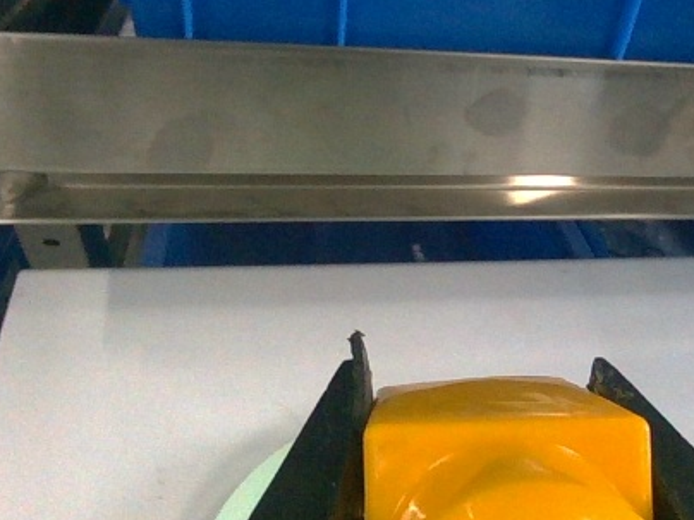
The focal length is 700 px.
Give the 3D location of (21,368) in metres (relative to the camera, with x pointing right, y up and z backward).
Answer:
(-0.173, -0.058, -0.391)

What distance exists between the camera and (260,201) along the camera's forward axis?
0.365 m

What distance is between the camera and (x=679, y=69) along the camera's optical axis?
0.322m

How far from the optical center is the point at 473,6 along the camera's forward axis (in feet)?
0.995

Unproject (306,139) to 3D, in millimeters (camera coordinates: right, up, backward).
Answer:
(-19, 57, -330)

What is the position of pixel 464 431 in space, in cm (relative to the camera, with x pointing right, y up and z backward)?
(1.3, -1.8, -7.5)

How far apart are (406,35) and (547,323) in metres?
0.213

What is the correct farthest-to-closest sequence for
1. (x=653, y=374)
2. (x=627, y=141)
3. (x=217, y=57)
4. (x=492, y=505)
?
(x=653, y=374)
(x=627, y=141)
(x=217, y=57)
(x=492, y=505)

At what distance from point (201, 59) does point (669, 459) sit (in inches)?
10.60

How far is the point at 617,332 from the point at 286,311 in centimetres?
21.0

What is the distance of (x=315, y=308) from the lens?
42.6 cm

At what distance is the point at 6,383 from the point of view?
38.4 centimetres

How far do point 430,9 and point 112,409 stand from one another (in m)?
0.258

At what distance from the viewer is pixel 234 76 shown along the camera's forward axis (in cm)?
30.6

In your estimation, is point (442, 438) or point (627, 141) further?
point (627, 141)

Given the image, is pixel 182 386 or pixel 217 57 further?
pixel 182 386

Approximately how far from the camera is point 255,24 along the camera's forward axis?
0.302 metres

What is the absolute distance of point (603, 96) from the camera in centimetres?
32.8

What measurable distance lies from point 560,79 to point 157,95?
18.5cm

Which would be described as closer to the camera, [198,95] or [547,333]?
[198,95]

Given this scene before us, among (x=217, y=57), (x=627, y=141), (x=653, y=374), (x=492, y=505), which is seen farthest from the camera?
(x=653, y=374)

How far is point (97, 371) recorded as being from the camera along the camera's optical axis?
39.1 cm
